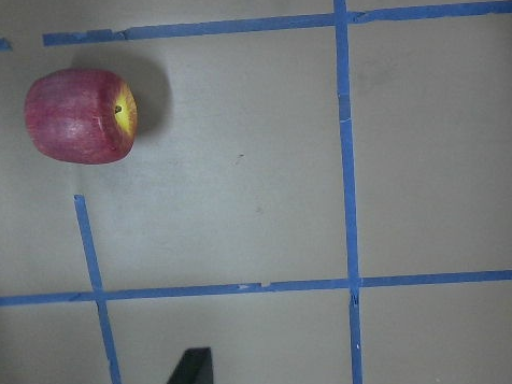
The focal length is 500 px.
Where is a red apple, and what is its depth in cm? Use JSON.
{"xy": [80, 111], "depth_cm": 36.8}
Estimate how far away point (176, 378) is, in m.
0.126
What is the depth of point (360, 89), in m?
0.422
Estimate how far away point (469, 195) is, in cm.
44.6
